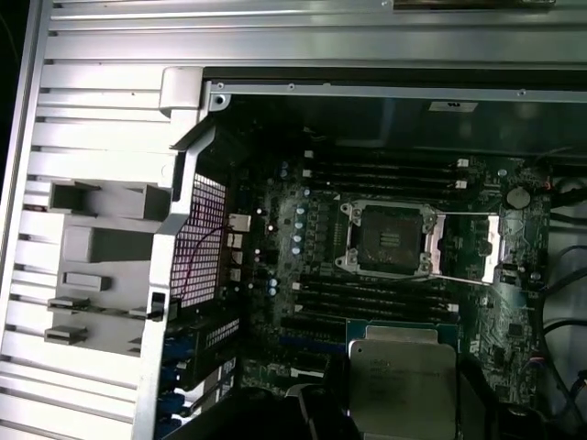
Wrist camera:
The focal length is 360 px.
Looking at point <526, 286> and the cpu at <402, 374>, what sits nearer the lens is the cpu at <402, 374>.
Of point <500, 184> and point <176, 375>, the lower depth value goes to point <176, 375>.
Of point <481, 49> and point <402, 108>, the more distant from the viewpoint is point <481, 49>.
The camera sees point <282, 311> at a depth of thirty-seven centimetres.
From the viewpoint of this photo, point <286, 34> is forty centimetres away.
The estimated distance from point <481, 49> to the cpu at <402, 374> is thirty-six centimetres.
